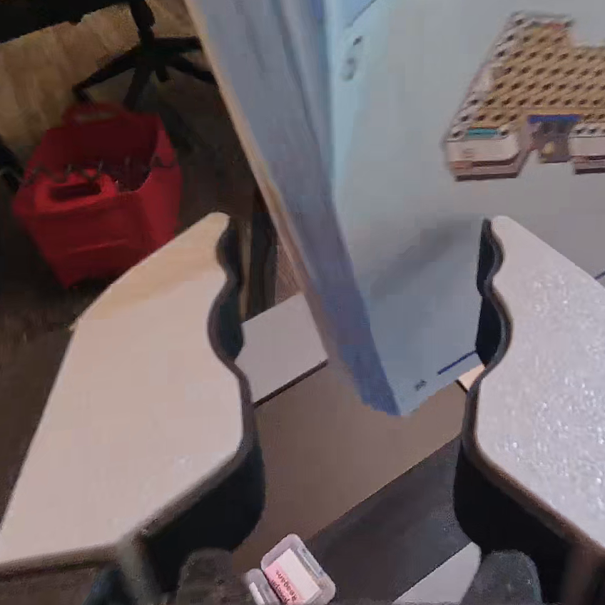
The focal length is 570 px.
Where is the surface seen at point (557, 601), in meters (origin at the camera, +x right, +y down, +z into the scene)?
(0.030, 0.035, 0.068)

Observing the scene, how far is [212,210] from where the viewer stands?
1.714 m

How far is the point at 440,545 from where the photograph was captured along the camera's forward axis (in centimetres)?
28.7

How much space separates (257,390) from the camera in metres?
0.369

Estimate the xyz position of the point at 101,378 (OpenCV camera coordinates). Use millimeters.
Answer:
(-28, 10, 87)

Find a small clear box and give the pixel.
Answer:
(296, 579)

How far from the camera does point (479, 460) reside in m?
0.071

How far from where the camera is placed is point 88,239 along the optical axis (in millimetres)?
1460

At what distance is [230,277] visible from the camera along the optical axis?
0.106m

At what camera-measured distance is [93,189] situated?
1436 millimetres

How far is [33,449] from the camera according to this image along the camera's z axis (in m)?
0.078
